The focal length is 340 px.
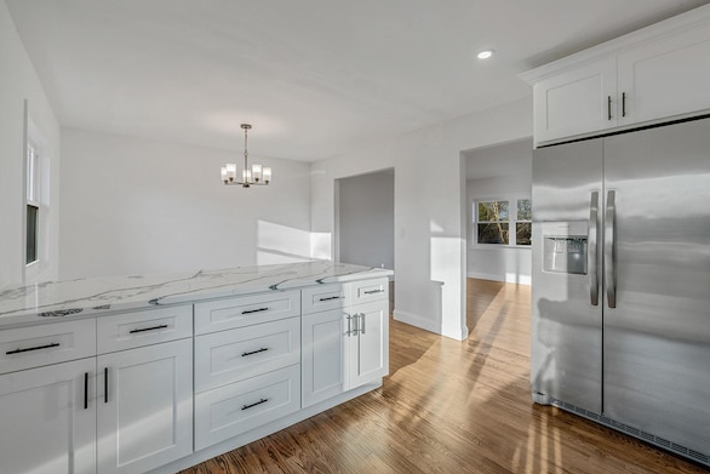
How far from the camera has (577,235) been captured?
228 cm

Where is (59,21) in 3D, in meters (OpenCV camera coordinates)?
(-1.84, -1.34, 2.02)

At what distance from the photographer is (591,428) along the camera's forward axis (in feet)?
7.29

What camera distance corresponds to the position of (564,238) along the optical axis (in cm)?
235

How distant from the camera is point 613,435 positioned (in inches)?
84.6

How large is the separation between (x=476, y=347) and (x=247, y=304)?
2732 mm

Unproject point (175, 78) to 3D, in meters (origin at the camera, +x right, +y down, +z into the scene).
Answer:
(-1.53, -1.35, 2.79)

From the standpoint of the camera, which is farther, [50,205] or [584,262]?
[50,205]

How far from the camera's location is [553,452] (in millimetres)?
1978

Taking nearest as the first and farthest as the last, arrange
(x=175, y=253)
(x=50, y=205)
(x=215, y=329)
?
(x=215, y=329)
(x=50, y=205)
(x=175, y=253)

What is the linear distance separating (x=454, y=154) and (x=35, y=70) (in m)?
3.98

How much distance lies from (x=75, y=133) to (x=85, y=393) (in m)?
4.19

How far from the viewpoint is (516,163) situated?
6.45 meters

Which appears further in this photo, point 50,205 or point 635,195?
point 50,205

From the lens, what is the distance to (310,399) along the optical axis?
86.6 inches

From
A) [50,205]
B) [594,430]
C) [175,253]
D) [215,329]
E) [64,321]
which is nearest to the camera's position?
[64,321]

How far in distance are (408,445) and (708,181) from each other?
7.10 feet

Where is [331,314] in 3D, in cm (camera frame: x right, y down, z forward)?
(-16, 53, 230)

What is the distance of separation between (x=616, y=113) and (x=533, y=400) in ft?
6.72

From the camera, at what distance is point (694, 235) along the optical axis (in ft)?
6.08

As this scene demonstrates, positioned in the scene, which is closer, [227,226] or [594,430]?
[594,430]

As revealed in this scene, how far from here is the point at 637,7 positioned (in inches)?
77.7

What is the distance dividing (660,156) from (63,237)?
5.84 metres
